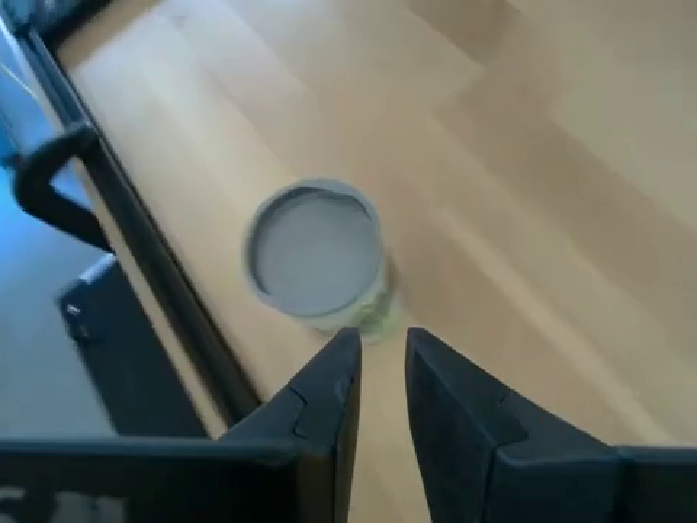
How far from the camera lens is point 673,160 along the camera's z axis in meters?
0.266

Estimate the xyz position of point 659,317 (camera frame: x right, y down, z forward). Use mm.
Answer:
(158, 29, 240)

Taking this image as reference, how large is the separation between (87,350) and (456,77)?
711 mm

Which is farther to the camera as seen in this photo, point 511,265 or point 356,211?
point 511,265

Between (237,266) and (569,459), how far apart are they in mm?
285

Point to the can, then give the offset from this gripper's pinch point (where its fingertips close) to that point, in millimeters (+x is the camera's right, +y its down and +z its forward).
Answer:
[315,260], offset (-22, -21, 101)

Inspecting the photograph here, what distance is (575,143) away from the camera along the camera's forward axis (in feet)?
0.930

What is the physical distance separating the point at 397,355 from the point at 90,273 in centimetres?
70.7

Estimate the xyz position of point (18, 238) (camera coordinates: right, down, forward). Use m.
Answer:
(-1.151, -0.078, 1.596)

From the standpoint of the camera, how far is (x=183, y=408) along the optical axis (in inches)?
26.54

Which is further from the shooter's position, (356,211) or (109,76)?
(109,76)

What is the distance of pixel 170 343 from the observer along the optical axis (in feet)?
0.956

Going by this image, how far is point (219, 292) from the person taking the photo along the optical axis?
1.012ft

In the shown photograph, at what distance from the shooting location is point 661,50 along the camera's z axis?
290mm

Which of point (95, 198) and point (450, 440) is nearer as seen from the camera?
point (450, 440)

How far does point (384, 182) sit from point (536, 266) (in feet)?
0.351

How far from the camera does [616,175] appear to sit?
0.888ft

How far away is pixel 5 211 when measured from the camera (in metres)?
1.663
